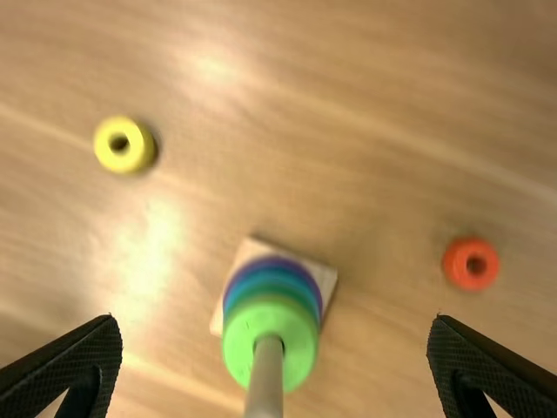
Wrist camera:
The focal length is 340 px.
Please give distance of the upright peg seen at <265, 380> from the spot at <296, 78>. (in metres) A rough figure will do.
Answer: 0.24m
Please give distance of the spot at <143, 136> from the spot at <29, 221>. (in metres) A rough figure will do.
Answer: 0.13m
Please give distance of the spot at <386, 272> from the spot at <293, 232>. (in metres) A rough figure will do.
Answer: 0.09m
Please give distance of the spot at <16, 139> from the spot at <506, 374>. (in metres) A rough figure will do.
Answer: 0.38m
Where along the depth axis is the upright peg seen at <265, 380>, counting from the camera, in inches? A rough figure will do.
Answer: 6in
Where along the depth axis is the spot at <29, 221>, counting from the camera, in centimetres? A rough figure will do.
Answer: 30cm
